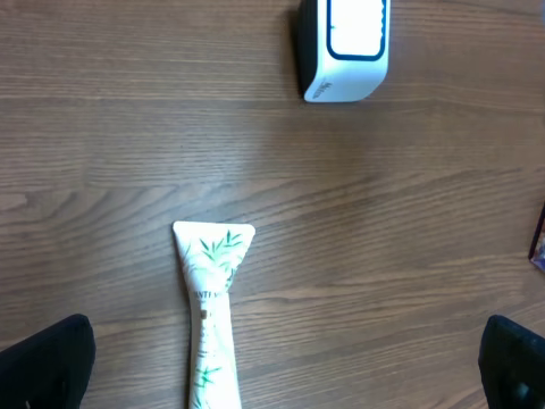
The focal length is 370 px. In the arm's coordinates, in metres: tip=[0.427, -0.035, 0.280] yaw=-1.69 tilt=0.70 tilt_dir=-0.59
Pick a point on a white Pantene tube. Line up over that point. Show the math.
White Pantene tube: pixel (212, 243)
Going straight down, the gripper lands at: (175, 282)
Error right in the picture ≈ 0.032 m
Error up in the picture ≈ 0.037 m
Picture right, in the arm's axes = (cos(yaw), sin(yaw)) = (cos(-1.69), sin(-1.69)) = (-0.119, -0.993)
Picture up, in the arm's axes = (-sin(yaw), cos(yaw)) = (0.993, -0.119)
Move = error right · picture right + error up · picture up = 0.032 · (-0.119, -0.993) + 0.037 · (0.993, -0.119) = (0.033, -0.036) m
Goal = tip + move = (0.427, -0.035) + (0.033, -0.036) = (0.460, -0.071) m
Length of the move = √(0.033² + (-0.036)²) = 0.049 m
Lined up before moving (within 0.02 m)? 0.049 ≥ 0.02, so no
